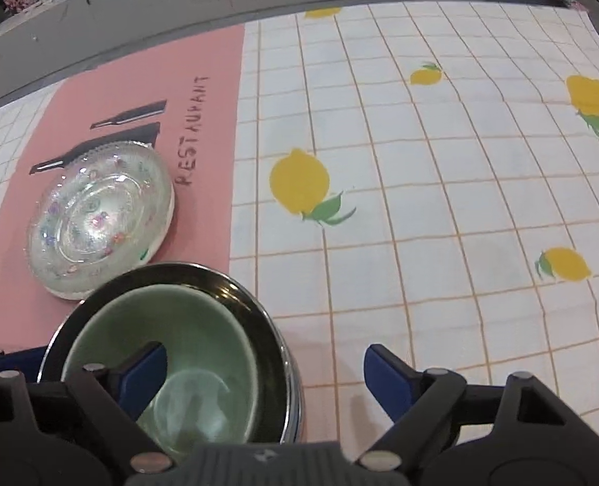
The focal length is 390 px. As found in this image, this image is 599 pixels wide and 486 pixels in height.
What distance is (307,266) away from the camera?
275 millimetres

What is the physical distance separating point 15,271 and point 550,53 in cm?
66.3

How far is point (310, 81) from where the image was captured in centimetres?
38.4

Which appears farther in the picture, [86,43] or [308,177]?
[86,43]

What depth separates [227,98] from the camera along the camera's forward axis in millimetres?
386

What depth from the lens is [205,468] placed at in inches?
2.02

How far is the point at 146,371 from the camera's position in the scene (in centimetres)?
11.3

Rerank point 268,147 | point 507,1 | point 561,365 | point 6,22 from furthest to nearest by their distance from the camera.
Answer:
point 6,22
point 507,1
point 268,147
point 561,365

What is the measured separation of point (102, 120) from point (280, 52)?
226mm

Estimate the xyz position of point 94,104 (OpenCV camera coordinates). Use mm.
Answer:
(-259, -182, 431)

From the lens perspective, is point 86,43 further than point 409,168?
Yes

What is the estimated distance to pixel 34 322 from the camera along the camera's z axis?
0.27 m

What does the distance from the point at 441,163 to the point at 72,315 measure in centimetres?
28.9

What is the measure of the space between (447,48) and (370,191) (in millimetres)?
242

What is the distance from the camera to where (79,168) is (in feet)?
1.08

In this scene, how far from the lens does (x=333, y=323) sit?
0.25 m

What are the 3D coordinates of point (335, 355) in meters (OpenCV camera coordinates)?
(0.023, 0.071, 0.240)
